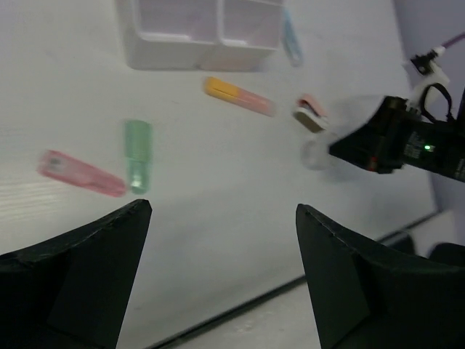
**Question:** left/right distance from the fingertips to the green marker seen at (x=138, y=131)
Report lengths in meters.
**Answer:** left 0.103

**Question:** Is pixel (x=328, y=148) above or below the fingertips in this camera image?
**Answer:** Above.

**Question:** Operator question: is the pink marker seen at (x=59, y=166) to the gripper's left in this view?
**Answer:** Yep.

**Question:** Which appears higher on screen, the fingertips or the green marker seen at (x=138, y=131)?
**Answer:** The green marker seen at (x=138, y=131).

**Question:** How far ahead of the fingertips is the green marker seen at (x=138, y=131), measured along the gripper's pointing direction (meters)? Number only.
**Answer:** 0.165

